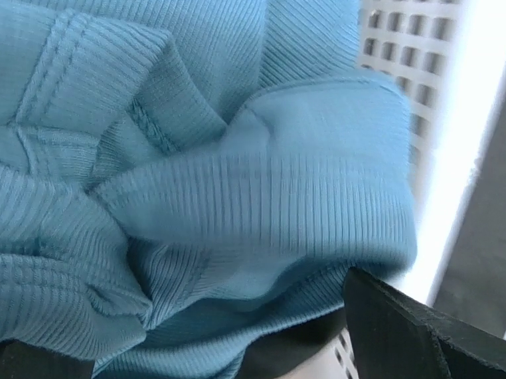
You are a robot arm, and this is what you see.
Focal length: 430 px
Q: Assuming the camera doesn't move, which way should the blue garment @ (103, 152) be pushed sideways so it sits in the horizontal centre of the image?
A: right
Q: If the goal is alignment with the white perforated plastic basket @ (442, 26), is the correct sideways move for the gripper right or left?
A: right
Q: To land on the blue garment @ (103, 152), should the white perforated plastic basket @ (442, 26) move up or down on screen?
A: down
Q: would the gripper's fingertips end up beyond the white perforated plastic basket @ (442, 26) after going 30 mm forward?
A: no
